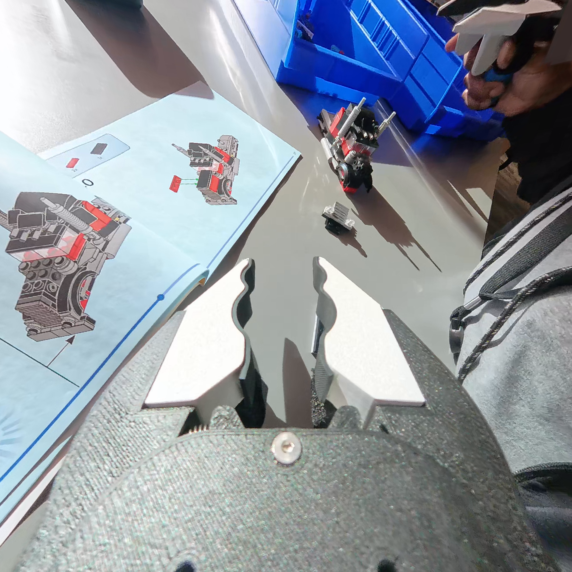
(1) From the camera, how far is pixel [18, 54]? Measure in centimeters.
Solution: 17.5 cm
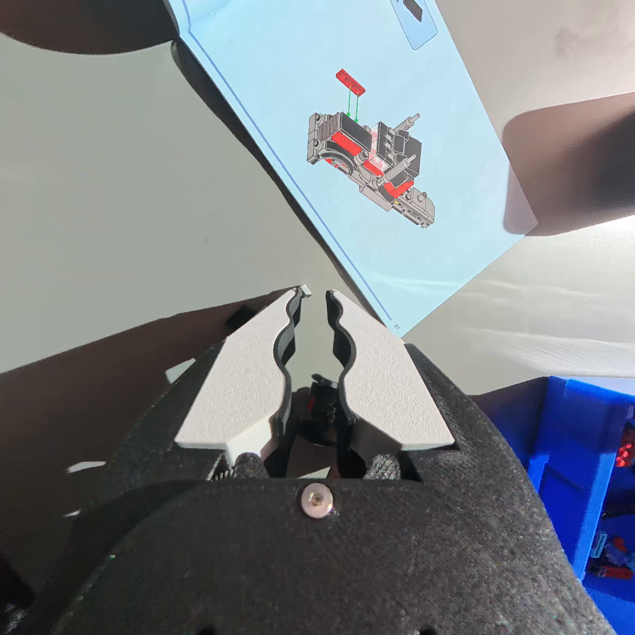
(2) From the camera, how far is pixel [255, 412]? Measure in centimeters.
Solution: 7.1 cm
